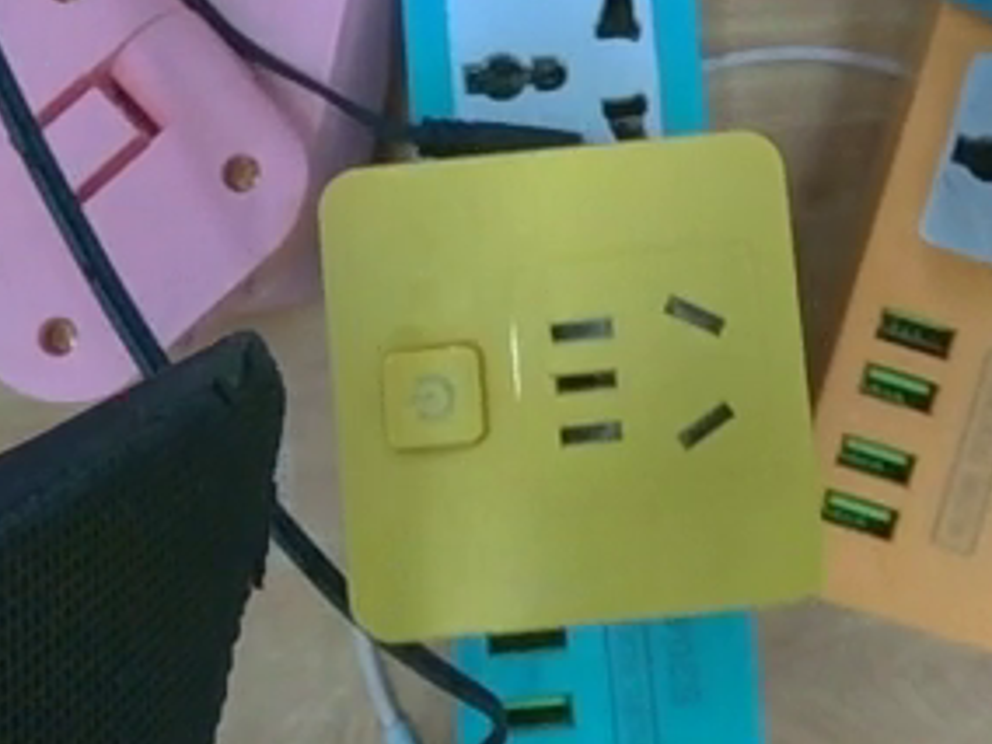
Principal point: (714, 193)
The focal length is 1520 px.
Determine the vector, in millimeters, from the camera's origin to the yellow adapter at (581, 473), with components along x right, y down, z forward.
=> (-16, 34, 185)
